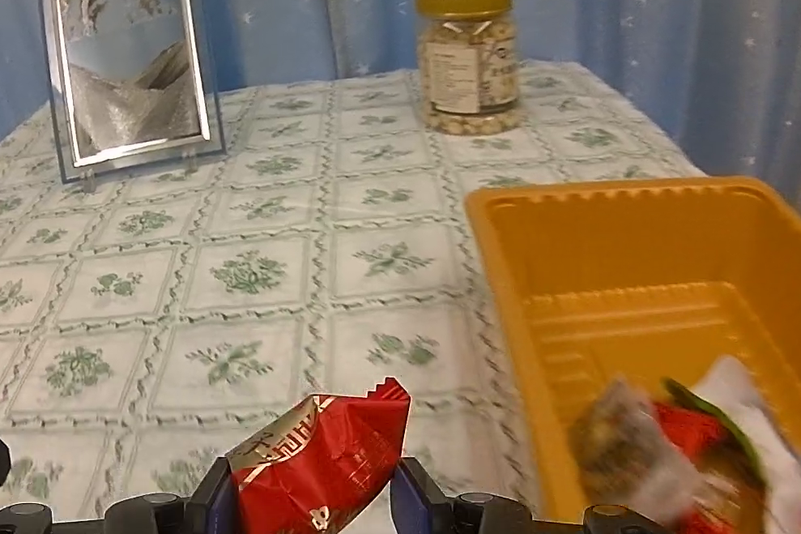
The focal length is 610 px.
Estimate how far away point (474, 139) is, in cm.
53.0
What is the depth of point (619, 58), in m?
0.781
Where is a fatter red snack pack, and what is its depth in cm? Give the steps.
Position in the image: (322, 480)
Endpoints: (272, 423), (344, 525)
Apparent size = √((344 − 272)² + (525 − 423)²) = 125 px
True size ≈ 2.9 cm
Distance = focal length × true size / apparent size = 610 × 2.9 / 125 = 14.2 cm
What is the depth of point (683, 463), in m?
0.187
